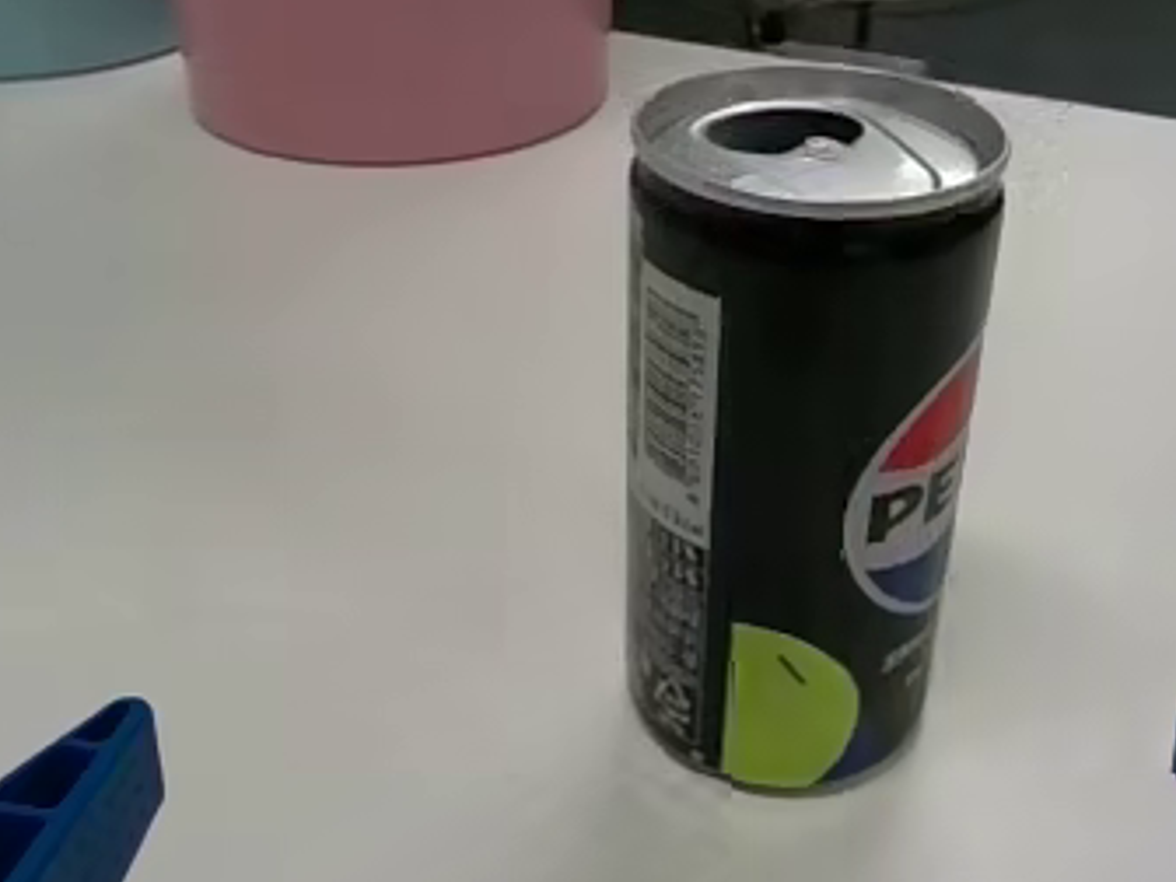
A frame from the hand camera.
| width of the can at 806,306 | 4.8 cm |
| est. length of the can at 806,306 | 11.3 cm |
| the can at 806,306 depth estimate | 17.4 cm |
